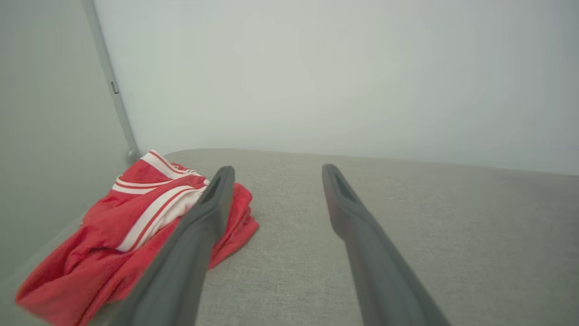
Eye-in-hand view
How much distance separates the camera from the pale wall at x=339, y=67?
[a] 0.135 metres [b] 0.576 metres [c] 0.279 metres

[b] 0.576 metres

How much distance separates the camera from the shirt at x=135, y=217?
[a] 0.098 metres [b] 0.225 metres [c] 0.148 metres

[b] 0.225 metres

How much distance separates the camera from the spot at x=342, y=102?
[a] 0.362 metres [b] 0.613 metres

[b] 0.613 metres

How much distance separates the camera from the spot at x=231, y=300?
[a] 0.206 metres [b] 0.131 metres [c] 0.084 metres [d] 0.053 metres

[a] 0.206 metres

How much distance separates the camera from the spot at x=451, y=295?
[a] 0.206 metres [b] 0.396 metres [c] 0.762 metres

[a] 0.206 metres

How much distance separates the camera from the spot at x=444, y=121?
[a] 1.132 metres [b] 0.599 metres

[b] 0.599 metres

